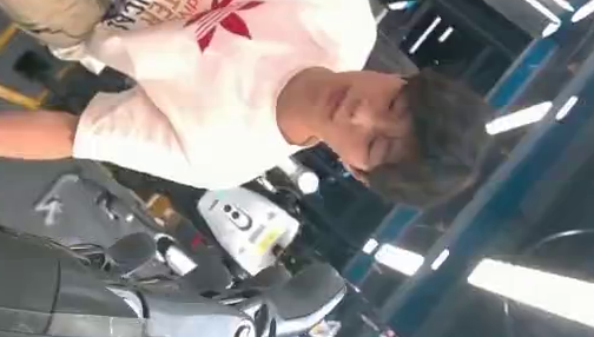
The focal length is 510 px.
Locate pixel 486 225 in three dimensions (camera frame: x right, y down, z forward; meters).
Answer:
(1.349, 0.411, 3.945)

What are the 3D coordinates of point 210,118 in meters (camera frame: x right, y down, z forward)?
(-0.142, -0.082, 0.820)

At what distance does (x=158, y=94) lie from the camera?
33.08 inches

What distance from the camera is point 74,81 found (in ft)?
7.20

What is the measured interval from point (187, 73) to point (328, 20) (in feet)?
0.80

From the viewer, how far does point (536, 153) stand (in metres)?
4.00

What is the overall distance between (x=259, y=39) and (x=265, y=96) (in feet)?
0.31

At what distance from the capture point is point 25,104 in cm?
217.2

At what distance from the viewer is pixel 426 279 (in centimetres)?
384.7

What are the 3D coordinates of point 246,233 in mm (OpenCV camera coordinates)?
(-193, 246, 1931)

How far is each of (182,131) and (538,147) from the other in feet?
12.19

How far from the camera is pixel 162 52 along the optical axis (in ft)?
2.73

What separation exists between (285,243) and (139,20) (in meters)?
1.27

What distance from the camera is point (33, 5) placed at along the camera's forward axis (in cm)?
72.8

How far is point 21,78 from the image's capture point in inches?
80.17

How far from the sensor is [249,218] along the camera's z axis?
1.94 metres
